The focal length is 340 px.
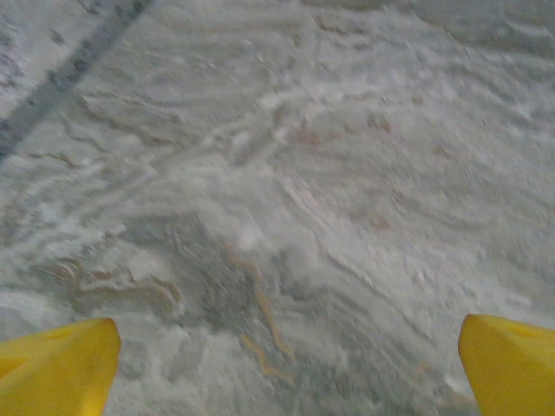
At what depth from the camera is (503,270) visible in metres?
0.151

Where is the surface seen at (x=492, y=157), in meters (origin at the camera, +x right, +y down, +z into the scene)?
(0.117, -0.029, 0.188)

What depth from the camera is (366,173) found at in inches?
7.48

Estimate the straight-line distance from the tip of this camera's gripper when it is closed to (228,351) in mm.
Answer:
60

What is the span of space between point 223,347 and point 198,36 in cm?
26.0

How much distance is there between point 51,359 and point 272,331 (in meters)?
0.091

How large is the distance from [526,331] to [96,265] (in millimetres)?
178

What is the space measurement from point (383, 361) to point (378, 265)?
0.138 ft

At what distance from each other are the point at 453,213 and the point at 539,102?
0.108 meters

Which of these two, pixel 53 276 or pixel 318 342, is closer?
pixel 318 342

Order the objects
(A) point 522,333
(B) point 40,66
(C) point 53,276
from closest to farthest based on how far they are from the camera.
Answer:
(A) point 522,333 → (C) point 53,276 → (B) point 40,66

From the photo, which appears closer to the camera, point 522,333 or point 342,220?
point 522,333

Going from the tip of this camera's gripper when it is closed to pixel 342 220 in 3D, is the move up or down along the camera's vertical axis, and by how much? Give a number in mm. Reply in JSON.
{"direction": "up", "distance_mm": 29}

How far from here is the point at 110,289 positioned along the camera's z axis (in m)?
0.164

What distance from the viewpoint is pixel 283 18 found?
29.7 cm

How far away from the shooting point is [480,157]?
18.9 cm

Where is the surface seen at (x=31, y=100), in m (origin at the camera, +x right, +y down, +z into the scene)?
(-0.209, -0.091, 0.281)

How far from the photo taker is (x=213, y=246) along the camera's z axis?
0.565ft

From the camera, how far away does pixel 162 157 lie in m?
0.212

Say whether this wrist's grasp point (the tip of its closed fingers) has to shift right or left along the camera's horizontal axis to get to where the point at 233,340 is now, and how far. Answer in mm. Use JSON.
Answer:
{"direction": "left", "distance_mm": 22}

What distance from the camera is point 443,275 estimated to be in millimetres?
153

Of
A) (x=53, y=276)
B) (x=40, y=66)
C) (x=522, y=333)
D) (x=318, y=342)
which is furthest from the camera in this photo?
(x=40, y=66)

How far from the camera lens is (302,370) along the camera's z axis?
13.6 centimetres

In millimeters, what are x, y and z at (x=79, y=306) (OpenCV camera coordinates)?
(-96, 47, 160)

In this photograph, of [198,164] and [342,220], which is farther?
[198,164]

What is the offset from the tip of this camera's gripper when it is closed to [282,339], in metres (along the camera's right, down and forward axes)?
(-0.001, 0.020, 0.051)

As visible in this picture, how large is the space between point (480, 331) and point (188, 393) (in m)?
0.110
